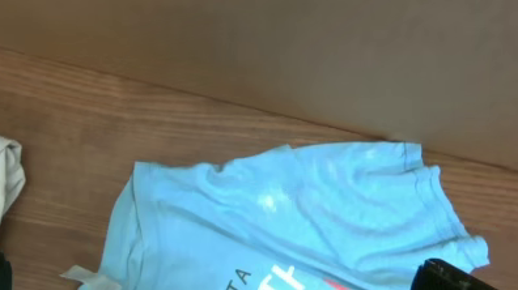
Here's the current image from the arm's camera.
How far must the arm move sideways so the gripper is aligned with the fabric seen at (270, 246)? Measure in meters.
0.053 meters to the right
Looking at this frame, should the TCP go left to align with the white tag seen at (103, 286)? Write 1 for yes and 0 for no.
1
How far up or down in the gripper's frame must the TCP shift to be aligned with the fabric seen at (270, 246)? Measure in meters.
0.213 meters down
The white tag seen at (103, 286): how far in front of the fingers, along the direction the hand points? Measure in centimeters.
19.9 centimeters
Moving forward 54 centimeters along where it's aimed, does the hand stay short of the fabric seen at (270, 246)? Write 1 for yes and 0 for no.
0
